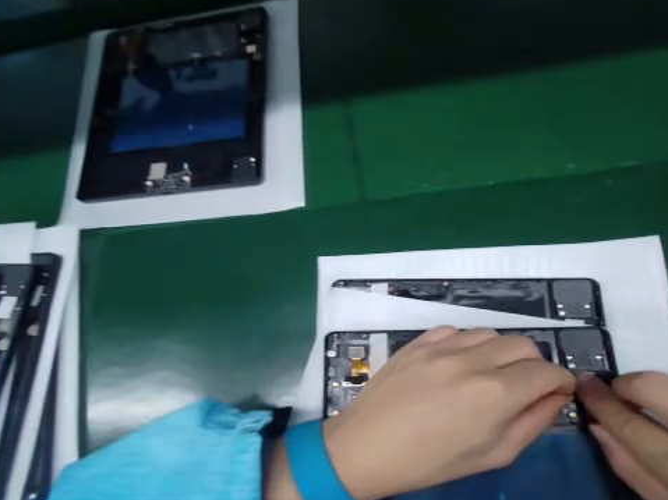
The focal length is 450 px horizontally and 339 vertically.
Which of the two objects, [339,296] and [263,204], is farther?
[263,204]

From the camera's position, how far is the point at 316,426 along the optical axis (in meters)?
0.213

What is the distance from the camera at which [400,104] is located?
36.3 cm

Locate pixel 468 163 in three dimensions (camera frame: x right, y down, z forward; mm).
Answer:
(93, -79, 319)

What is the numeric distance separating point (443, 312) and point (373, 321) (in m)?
0.042

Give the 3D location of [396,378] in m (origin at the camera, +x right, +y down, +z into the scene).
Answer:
(0.030, 0.081, 0.207)

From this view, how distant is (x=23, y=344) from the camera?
0.306 m

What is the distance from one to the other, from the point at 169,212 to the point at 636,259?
314mm

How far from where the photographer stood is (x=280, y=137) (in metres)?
0.365

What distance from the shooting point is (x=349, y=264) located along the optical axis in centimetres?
29.2

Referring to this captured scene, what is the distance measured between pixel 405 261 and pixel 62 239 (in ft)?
0.848

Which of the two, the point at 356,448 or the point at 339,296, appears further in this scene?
the point at 339,296

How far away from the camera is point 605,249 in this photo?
0.841 ft

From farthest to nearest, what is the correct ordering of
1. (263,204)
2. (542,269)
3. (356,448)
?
1. (263,204)
2. (542,269)
3. (356,448)

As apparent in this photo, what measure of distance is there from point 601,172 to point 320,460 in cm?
28.1

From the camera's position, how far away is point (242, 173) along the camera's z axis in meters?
0.354

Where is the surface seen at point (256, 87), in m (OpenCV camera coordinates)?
(-0.064, -0.177, 0.397)

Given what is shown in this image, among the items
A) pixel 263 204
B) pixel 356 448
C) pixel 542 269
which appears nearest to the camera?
pixel 356 448

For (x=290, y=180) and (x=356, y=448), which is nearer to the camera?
(x=356, y=448)

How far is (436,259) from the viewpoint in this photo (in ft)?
0.925

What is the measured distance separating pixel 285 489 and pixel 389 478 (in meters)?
0.048

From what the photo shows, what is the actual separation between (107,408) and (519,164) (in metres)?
0.349

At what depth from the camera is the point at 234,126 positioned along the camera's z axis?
382 millimetres
